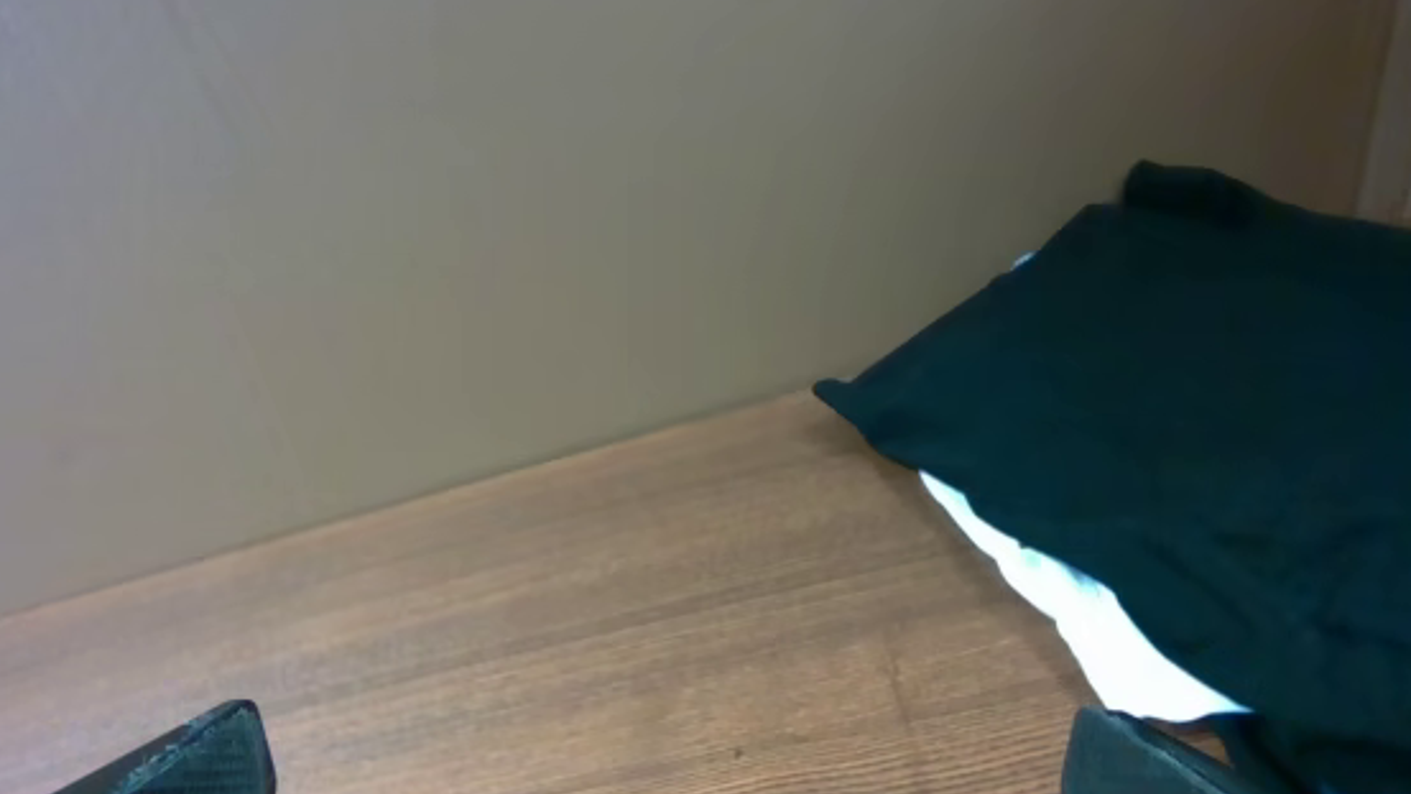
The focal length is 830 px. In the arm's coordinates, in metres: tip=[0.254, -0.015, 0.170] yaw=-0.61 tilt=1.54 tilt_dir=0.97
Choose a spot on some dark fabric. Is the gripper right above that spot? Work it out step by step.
Dark fabric: at (1208, 397)
Where the gripper would land: below the image
Gap right in the image ≈ 0.214 m
Gap up in the image ≈ 0.289 m
Image right, in the arm's axes = (cos(yaw), sin(yaw)) = (cos(-0.61), sin(-0.61)) = (0.820, -0.573)
Image up, in the arm's axes = (-sin(yaw), cos(yaw)) = (0.573, 0.820)
Move = gap right × image right + gap up × image up = 0.214 × (0.820, -0.573) + 0.289 × (0.573, 0.820) = (0.341, 0.114) m
New position = tip + move = (0.254, -0.015) + (0.341, 0.114) = (0.595, 0.099) m
Distance to move = √(0.341² + 0.114²) = 0.360 m
Lined up (within 0.02 m)? 0.360 ≥ 0.02, so no
